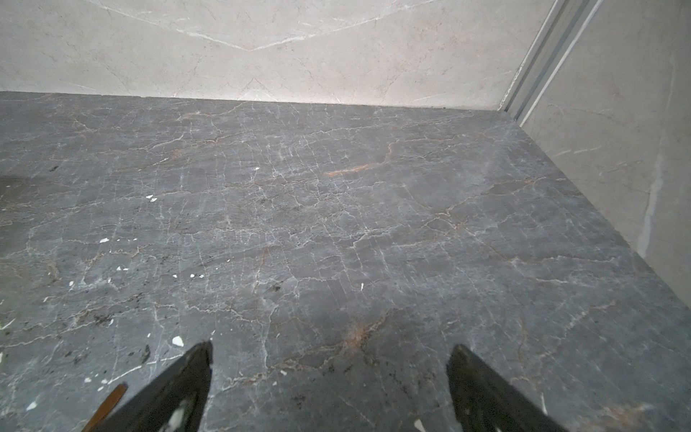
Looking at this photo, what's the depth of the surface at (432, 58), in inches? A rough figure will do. 15 in
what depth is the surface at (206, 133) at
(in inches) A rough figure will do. 13 in
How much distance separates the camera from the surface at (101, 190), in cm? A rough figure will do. 25 cm
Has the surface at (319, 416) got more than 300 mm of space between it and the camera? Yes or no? No
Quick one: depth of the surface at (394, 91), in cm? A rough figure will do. 40 cm
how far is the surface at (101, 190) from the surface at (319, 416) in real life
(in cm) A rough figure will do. 28 cm
